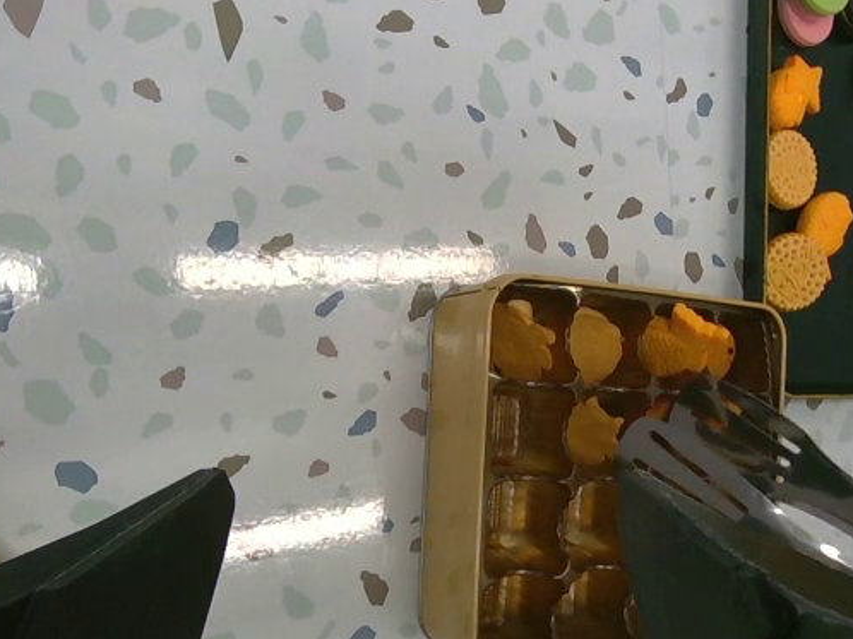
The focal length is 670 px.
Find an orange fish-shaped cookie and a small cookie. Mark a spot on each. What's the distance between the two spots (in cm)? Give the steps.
Orange fish-shaped cookie: at (795, 84), depth ≈ 40.7 cm
Small cookie: at (799, 273), depth ≈ 40.8 cm
Gap across the image ≈ 11.6 cm
Depth gap = 40.8 − 40.7 = 0.1 cm
Total distance = √(gap across the image² + depth gap²) = √(11.6² + 0.1²) = 11.6 cm
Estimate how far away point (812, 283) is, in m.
0.412
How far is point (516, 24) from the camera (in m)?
0.345
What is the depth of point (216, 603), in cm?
28.7
